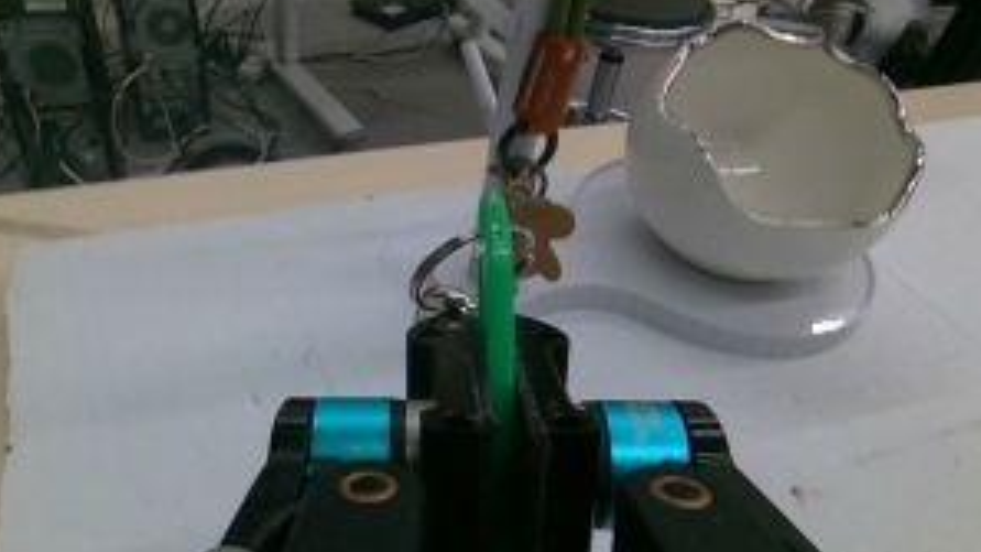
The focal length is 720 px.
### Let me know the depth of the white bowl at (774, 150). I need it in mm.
~409 mm

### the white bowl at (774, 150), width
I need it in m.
~0.127 m

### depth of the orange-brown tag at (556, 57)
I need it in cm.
~26.7 cm

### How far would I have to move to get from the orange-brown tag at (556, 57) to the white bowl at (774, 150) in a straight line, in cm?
~21.0 cm

